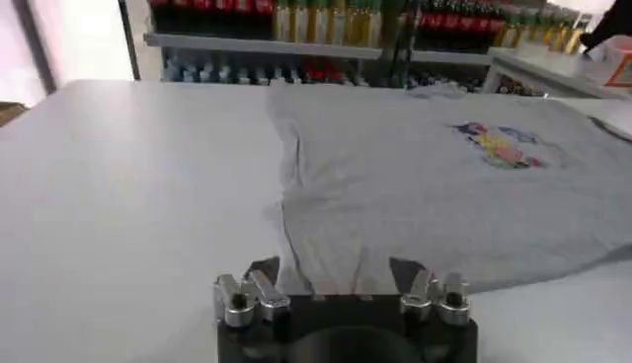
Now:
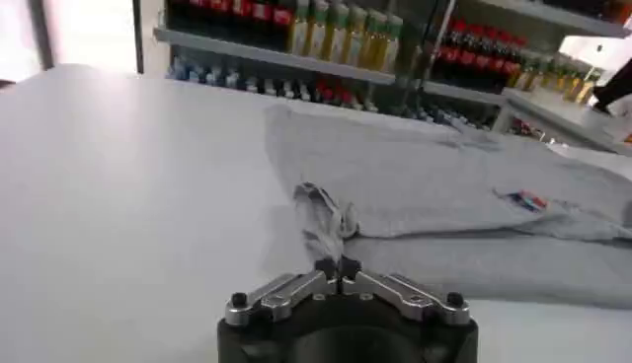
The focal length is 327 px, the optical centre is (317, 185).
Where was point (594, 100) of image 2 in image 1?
[583, 47]
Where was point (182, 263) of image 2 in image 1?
[195, 225]
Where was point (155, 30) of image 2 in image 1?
[145, 35]
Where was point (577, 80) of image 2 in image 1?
[565, 29]
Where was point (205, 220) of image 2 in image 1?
[210, 193]
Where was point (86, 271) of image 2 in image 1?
[124, 236]
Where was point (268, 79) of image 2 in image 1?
[258, 68]
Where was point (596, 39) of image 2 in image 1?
out of view
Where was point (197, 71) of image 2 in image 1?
[191, 70]
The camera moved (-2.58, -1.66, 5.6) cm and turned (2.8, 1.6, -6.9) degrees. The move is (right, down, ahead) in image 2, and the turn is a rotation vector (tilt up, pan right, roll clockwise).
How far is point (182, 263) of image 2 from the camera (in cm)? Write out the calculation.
Same point in image 1: (195, 225)
Lens distortion: small
Without the rotation = (195, 225) rotated by (-2.8, -1.6, 6.9) degrees = (179, 226)
Shift in y = 226 - 263 = -37 px
Pixels from centre = 226 - 185 = 41 px
Depth = (focal length · move down - pixels from centre · move ahead) / shift = (327 · (-1.66) - 41 · 5.6) / (-37) = (-542.82 - 229.6) / (-37) = -772.42 / (-37) = 20.9 cm
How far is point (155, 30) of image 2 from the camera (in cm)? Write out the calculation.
Same point in image 1: (145, 35)
Lens distortion: small
Without the rotation = (145, 35) rotated by (-2.8, -1.6, 6.9) degrees = (156, 32)
Shift in y = 32 - 30 = 2 px, too small to triangulate
Depth ≈ 108.6 cm
